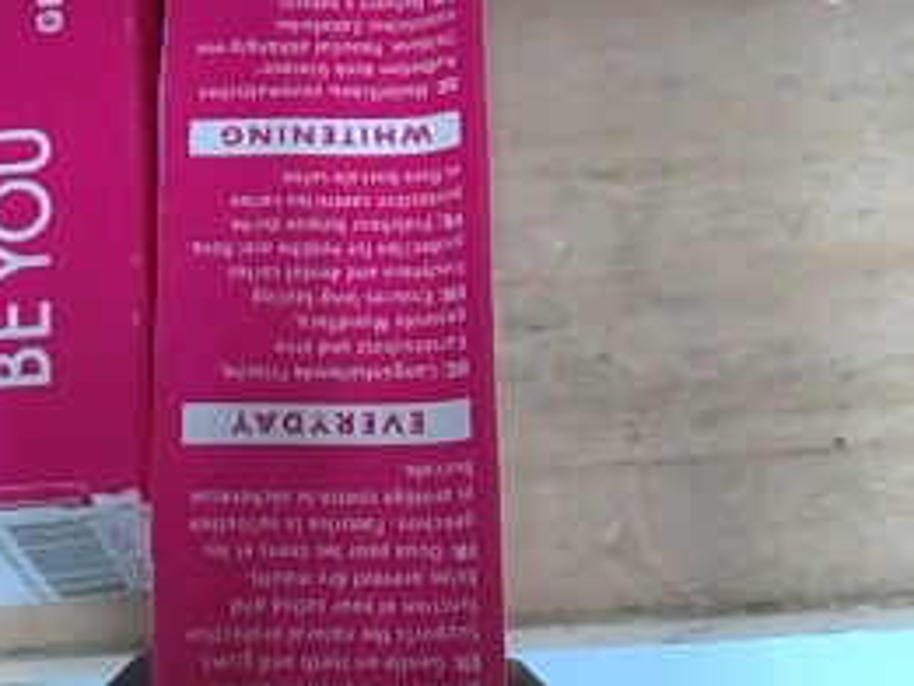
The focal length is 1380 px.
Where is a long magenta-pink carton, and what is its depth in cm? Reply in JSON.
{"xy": [327, 313], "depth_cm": 13.3}
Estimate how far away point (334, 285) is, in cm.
13.3
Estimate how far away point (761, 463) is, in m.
0.164
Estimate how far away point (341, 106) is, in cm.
13.7
